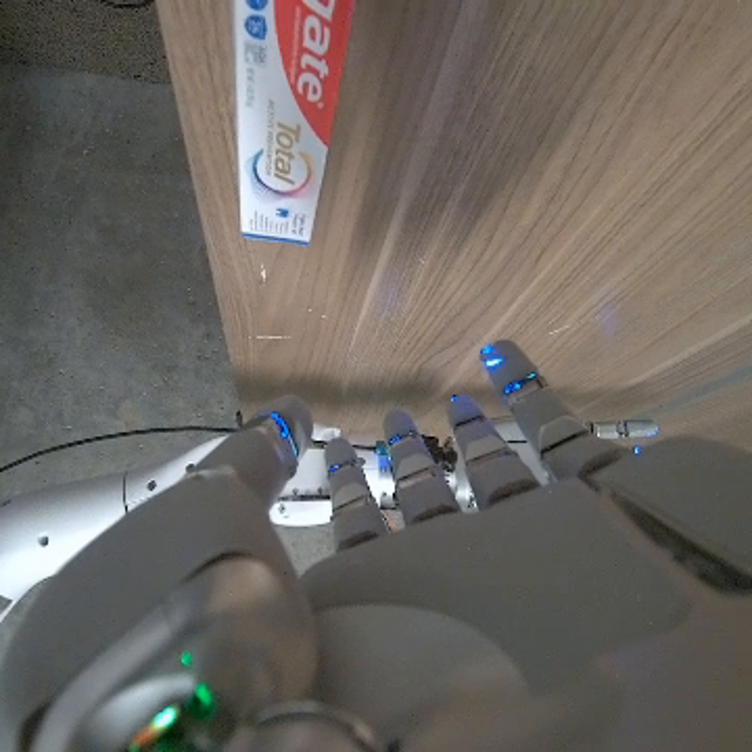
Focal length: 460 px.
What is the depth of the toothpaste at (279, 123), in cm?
17.1
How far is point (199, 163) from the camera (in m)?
0.22
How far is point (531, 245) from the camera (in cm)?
27.2
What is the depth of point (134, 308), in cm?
93.9
